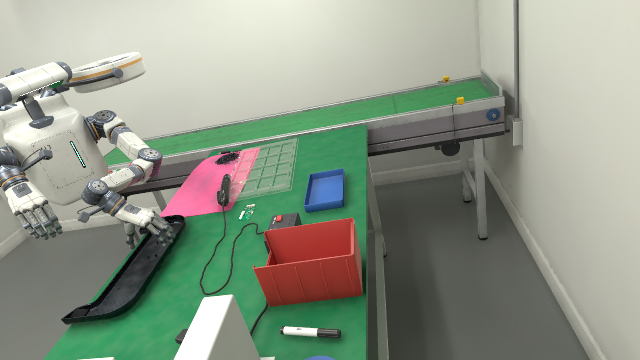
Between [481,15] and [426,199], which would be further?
[426,199]

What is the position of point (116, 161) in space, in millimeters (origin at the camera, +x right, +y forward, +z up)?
(-1146, 2305, 104)

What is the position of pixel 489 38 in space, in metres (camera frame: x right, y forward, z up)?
(0.921, 2.224, 0.769)

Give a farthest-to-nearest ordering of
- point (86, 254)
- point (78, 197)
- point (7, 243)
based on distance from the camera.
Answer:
point (7, 243) → point (86, 254) → point (78, 197)

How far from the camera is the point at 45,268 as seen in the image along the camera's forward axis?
2982 mm

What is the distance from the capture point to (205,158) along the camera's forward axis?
83.50 inches

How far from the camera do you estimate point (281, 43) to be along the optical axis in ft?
8.44

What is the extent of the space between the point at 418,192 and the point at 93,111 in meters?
2.36

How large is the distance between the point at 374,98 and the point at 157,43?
1472 mm

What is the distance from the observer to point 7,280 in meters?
2.95

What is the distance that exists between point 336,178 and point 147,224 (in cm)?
65.7

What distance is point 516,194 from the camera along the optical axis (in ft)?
7.10

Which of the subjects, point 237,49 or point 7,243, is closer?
point 237,49

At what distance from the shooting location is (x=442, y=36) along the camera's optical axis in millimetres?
2458

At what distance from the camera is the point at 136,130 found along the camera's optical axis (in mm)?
2965

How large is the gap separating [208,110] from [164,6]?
2.269 feet

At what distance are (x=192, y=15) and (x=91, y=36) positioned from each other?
71.5cm

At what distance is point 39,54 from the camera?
9.077 feet

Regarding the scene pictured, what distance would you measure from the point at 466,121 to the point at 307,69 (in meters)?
1.15

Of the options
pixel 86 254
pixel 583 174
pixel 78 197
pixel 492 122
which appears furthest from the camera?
pixel 86 254

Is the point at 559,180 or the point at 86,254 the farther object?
the point at 86,254

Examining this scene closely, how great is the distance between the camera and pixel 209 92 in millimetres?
2772

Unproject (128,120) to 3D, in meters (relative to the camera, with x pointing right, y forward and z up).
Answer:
(-1.372, 2.933, 0.426)
